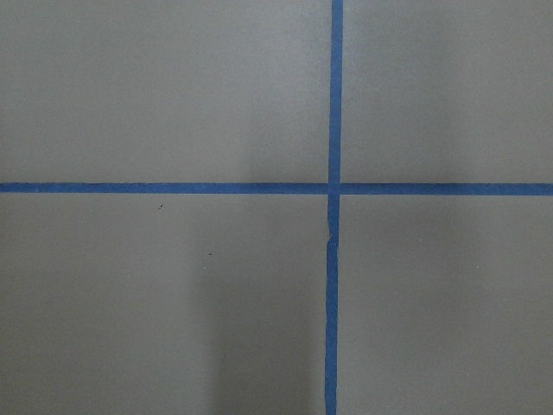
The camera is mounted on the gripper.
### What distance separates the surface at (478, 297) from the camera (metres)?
0.325

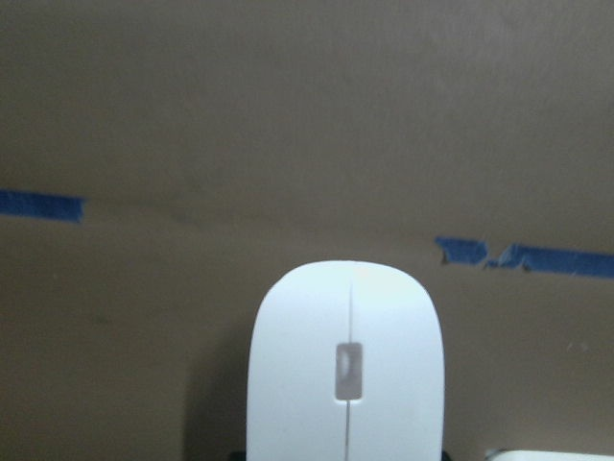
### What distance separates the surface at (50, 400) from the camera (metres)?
0.182

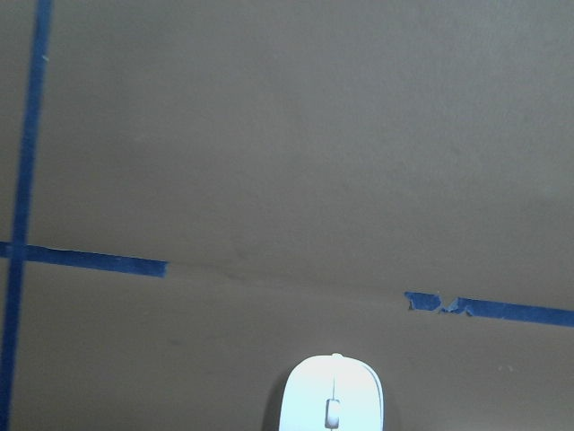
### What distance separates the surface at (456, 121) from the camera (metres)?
0.241

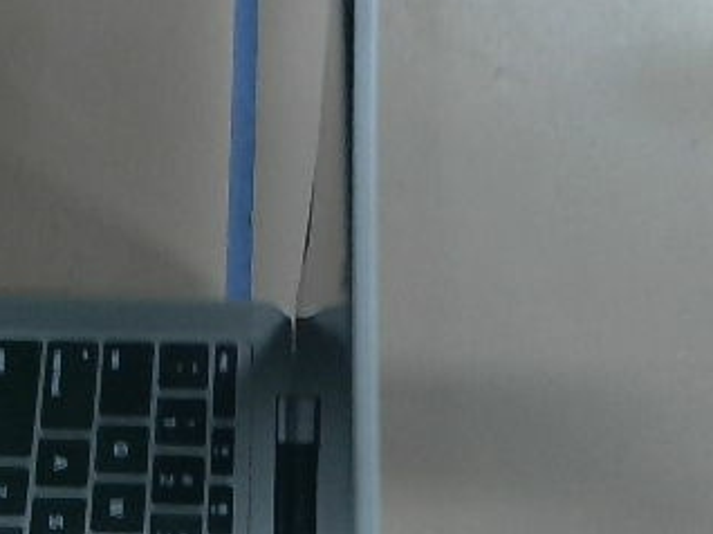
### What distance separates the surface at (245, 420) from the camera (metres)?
0.371

